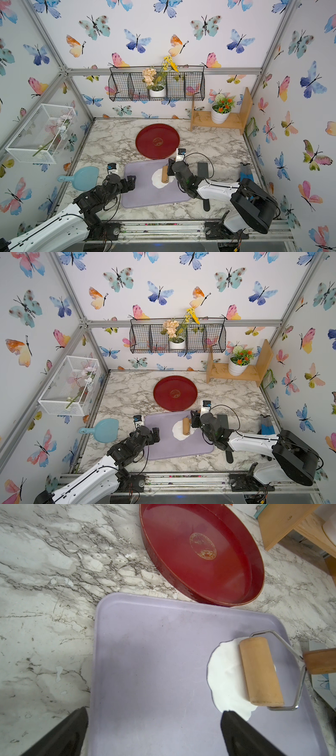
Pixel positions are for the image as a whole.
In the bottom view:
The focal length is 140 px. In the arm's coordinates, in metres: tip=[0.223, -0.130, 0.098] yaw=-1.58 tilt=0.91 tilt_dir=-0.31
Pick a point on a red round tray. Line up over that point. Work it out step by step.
Red round tray: at (202, 559)
Spot straight below the gripper: (127, 709)
Gap right in the image ≈ 0.140 m
Gap up in the image ≈ 0.264 m
Image right, in the arm's axes = (cos(yaw), sin(yaw)) = (cos(-1.58), sin(-1.58)) = (-0.009, -1.000)
Image up, in the arm's axes = (-sin(yaw), cos(yaw)) = (1.000, -0.009)
Move = gap right × image right + gap up × image up = 0.140 × (-0.009, -1.000) + 0.264 × (1.000, -0.009) = (0.263, -0.142) m
New position = tip + move = (0.223, -0.130) + (0.263, -0.142) = (0.486, -0.272) m
Distance to move = √(0.263² + (-0.142)²) = 0.299 m
Already lined up (within 0.02 m)? 0.299 ≥ 0.02, so no
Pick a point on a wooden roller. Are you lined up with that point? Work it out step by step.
Wooden roller: at (260, 671)
Spot straight below the gripper: (127, 709)
Gap right in the image ≈ 0.188 m
Gap up in the image ≈ 0.045 m
Image right, in the arm's axes = (cos(yaw), sin(yaw)) = (cos(-1.58), sin(-1.58)) = (-0.009, -1.000)
Image up, in the arm's axes = (-sin(yaw), cos(yaw)) = (1.000, -0.009)
Move = gap right × image right + gap up × image up = 0.188 × (-0.009, -1.000) + 0.045 × (1.000, -0.009) = (0.043, -0.188) m
New position = tip + move = (0.223, -0.130) + (0.043, -0.188) = (0.266, -0.318) m
Distance to move = √(0.043² + (-0.188)²) = 0.193 m
Lined up (within 0.02 m)? 0.193 ≥ 0.02, so no
